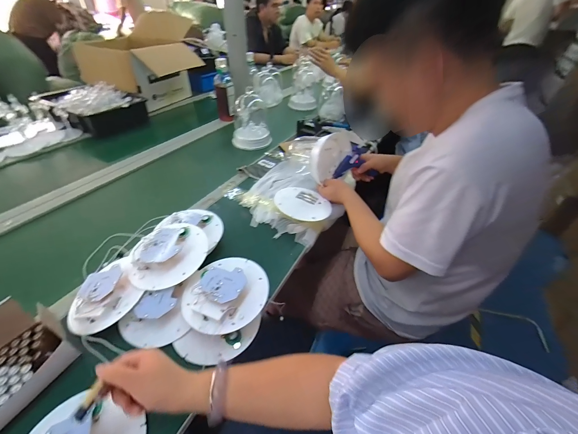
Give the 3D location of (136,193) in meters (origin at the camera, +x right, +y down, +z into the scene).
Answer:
(-0.627, -0.098, 1.041)

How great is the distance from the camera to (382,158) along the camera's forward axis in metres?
0.70

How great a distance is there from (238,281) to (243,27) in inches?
40.50

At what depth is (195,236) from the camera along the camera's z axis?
51.7 cm

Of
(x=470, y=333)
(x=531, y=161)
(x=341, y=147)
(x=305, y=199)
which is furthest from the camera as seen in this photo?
(x=470, y=333)

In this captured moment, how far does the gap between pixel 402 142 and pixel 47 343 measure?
53.63 inches

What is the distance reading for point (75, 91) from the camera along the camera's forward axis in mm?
1071

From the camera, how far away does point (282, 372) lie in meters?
0.33

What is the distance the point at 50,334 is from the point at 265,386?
0.34 meters

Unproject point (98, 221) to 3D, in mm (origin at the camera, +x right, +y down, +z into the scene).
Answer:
(-687, 15, 911)

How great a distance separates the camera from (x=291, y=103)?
1285mm

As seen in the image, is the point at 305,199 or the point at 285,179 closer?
the point at 305,199

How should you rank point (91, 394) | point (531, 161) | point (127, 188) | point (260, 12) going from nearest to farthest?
point (91, 394) → point (531, 161) → point (127, 188) → point (260, 12)

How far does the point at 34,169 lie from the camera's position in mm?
897

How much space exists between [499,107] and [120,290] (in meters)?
0.68

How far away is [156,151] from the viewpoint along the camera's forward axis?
96.9 cm

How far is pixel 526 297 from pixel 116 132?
2.02 metres

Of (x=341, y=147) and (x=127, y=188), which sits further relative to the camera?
(x=127, y=188)

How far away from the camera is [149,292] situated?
44.5 cm

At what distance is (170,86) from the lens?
1.23 m

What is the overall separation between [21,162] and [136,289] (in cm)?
82.3

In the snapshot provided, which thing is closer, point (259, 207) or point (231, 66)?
point (259, 207)

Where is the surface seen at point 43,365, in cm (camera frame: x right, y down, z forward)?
(-34.2, 20.6, 35.2)
